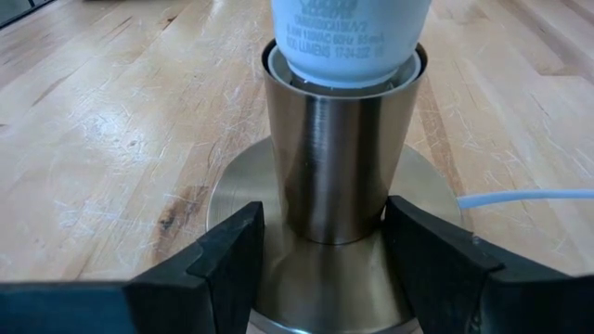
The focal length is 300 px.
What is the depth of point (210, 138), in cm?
16.4
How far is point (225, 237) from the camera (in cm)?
7.4
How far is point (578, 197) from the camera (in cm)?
12.5
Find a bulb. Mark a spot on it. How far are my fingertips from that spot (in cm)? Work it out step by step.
Where the fingertips would meet: at (324, 218), depth ≈ 10.9 cm
Bulb: at (347, 40), depth ≈ 5.6 cm
Ahead = object depth - fingertip depth = 5.6 - 10.9 = -5.3 cm
Right of the fingertips ≈ -0.1 cm
Down from the fingertips ≈ -4.3 cm
Total distance = sqrt(ahead^2 + right^2 + down^2) = sqrt((-5.3)^2 + (-0.1)^2 + (-4.3)^2) = 6.8 cm
